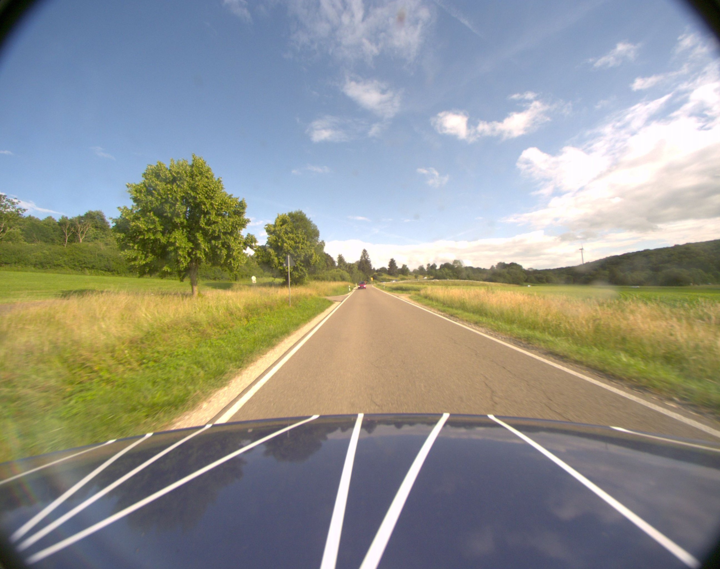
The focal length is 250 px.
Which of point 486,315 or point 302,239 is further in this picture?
point 302,239

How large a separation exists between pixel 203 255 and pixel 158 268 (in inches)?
148

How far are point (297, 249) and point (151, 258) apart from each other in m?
20.5

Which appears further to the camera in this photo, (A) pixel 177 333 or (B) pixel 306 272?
(B) pixel 306 272

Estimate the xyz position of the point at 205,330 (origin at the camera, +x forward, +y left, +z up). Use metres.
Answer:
(7.50, 4.62, -1.27)

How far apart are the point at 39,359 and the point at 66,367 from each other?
608mm

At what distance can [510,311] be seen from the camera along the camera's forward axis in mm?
10137

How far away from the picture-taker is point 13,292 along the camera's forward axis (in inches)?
804

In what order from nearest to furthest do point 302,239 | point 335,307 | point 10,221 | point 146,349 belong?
point 146,349 → point 335,307 → point 302,239 → point 10,221

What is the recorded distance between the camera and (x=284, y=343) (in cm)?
737

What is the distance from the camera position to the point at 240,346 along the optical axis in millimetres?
6992

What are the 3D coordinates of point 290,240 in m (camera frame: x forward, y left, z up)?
(36.23, 10.19, 6.71)

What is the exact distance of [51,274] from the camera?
117ft

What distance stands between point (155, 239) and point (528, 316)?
20.0 metres

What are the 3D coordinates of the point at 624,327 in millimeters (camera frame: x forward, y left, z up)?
(6366, -6627, -1016)

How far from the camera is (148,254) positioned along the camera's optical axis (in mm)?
17407

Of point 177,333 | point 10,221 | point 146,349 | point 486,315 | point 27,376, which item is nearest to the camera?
point 27,376

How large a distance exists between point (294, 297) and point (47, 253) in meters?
51.3

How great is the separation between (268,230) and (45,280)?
24207 mm

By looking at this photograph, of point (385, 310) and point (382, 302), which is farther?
point (382, 302)

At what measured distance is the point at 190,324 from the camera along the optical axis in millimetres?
8034

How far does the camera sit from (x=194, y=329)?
7.31 meters

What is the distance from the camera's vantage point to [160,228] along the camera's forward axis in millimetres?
15407
